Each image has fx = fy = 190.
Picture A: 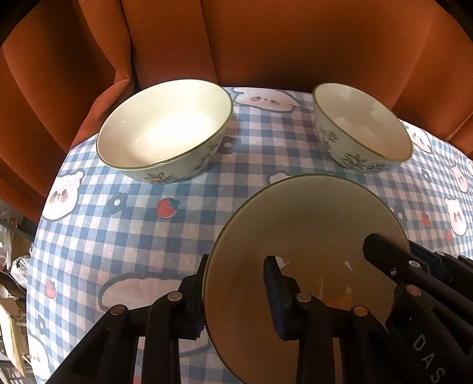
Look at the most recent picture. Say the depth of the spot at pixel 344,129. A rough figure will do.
21 cm
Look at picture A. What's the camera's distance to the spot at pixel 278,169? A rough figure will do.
21 cm
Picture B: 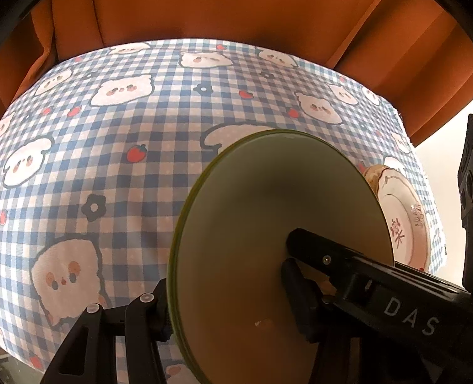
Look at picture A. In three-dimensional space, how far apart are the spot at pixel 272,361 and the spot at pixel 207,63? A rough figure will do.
35 cm
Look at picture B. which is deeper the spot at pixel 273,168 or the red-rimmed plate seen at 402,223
The red-rimmed plate seen at 402,223
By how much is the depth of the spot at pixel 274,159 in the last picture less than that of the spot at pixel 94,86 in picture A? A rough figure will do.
16 cm
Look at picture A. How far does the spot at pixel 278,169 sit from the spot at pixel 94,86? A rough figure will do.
38 cm
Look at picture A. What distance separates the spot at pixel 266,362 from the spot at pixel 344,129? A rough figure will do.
25 cm
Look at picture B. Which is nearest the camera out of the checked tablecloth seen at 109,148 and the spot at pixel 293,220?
The spot at pixel 293,220
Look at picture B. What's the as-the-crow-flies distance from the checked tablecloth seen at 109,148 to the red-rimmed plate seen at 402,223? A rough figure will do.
42 cm
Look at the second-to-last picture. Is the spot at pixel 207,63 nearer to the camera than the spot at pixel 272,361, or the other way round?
The spot at pixel 272,361
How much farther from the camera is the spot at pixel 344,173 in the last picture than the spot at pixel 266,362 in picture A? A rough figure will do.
3 cm
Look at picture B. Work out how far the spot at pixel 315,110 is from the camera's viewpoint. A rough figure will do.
31 cm
